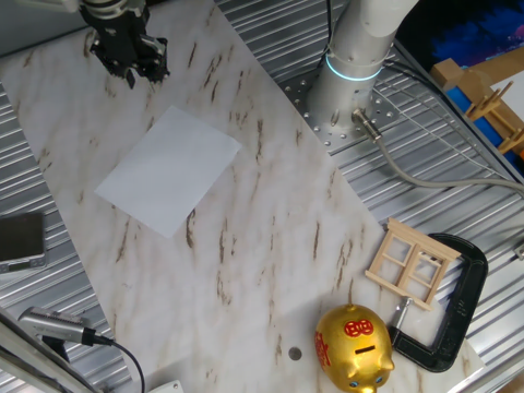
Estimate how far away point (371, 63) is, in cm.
103.6
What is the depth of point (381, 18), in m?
0.920
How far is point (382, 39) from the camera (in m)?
0.979
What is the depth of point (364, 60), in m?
1.024
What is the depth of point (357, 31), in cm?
96.8
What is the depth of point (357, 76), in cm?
106.9
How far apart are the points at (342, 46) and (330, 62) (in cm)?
6.9
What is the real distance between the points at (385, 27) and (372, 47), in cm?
5.1
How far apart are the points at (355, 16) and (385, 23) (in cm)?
5.8
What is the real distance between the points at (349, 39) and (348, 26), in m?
0.027
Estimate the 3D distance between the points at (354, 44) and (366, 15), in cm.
8.1
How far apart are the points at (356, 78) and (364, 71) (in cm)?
2.3
